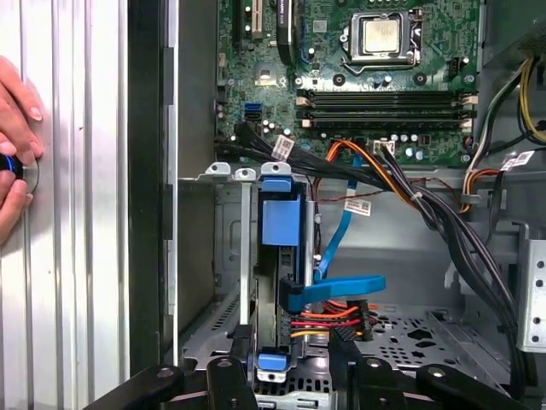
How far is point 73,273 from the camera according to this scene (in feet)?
1.287

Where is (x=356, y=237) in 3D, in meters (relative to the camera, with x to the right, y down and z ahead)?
(0.088, 0.028, 0.352)

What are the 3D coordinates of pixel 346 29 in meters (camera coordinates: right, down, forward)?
(0.072, -0.173, 0.323)

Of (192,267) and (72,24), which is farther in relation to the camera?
(72,24)

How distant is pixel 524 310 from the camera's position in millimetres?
181

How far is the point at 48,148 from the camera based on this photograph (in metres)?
0.388

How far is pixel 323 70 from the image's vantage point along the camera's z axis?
32.8 centimetres

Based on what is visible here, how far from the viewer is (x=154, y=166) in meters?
0.188

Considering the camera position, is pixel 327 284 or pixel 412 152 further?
pixel 412 152

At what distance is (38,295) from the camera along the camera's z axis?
400 mm

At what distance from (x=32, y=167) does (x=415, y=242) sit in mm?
433

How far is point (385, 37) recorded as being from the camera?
314 mm

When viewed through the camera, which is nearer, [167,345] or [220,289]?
[167,345]

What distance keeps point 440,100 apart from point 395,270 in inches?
6.69

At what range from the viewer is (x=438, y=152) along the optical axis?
320 millimetres

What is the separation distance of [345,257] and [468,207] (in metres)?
0.124

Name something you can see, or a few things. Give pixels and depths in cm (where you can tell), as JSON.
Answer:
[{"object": "metal cage", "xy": [223, 255], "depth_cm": 36.2}, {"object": "ribbed table", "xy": [77, 255], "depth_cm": 39.1}, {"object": "motherboard", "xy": [358, 86], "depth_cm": 32.5}, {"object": "blue cable", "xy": [342, 291]}, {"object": "disk", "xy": [280, 223], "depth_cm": 19.9}]

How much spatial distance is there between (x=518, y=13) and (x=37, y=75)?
18.95 inches
